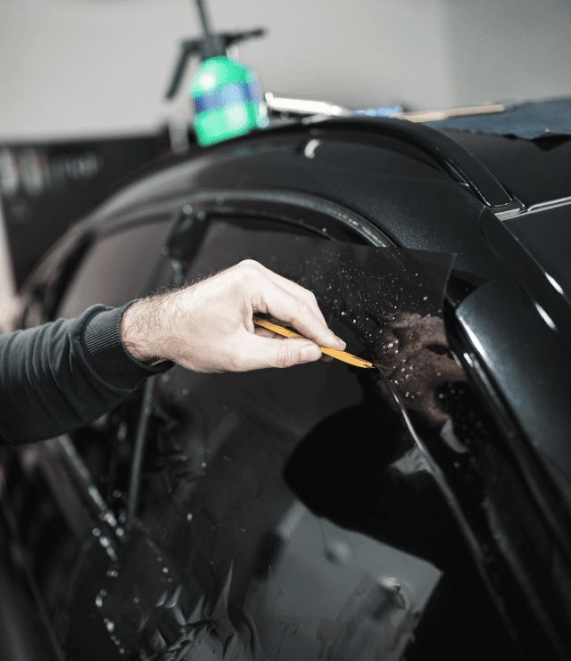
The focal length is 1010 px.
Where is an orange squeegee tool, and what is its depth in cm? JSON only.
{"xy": [324, 349], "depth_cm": 75.0}
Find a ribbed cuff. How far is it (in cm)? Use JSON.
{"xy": [114, 350], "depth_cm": 87.8}
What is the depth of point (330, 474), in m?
0.747
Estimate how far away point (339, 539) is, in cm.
72.3
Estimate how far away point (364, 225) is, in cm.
79.1
